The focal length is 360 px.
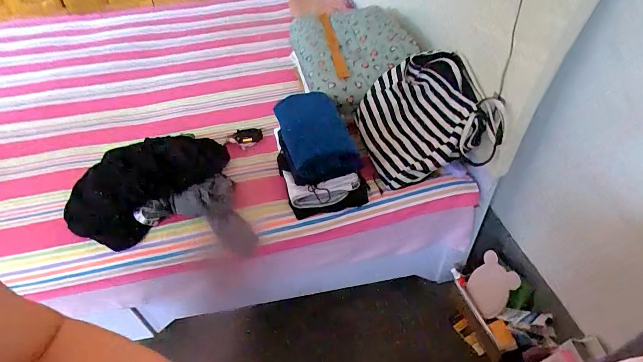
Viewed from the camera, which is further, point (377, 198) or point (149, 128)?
point (149, 128)

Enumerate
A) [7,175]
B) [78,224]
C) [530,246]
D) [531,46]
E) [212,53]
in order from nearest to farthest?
[531,46], [78,224], [530,246], [7,175], [212,53]

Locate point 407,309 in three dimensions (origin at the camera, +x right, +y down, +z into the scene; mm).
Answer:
(295, 442, 1221)

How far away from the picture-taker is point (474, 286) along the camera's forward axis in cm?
105.9

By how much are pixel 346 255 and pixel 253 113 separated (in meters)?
0.620

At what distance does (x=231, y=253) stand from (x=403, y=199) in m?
0.462

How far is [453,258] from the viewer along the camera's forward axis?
1.118 meters

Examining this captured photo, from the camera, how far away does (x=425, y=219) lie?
0.945 m

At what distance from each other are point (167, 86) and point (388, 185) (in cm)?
99.1

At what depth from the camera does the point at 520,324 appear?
95.0 cm

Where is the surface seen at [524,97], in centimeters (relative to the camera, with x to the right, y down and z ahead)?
(45.1, -18.4, 79.0)

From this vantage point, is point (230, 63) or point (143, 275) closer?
point (143, 275)

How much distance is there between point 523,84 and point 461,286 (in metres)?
0.622

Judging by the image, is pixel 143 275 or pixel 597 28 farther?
pixel 143 275

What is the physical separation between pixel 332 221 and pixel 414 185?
0.233m

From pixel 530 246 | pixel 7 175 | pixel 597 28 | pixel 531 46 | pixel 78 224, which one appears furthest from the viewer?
pixel 7 175

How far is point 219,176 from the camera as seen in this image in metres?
1.013

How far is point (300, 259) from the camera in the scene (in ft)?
3.216

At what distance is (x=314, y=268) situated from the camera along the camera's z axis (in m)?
1.028

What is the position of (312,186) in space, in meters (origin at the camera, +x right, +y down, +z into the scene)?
(-0.022, 0.013, 0.866)

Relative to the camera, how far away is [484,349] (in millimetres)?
1027

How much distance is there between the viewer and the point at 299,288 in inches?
42.74

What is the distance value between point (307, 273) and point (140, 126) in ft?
2.568
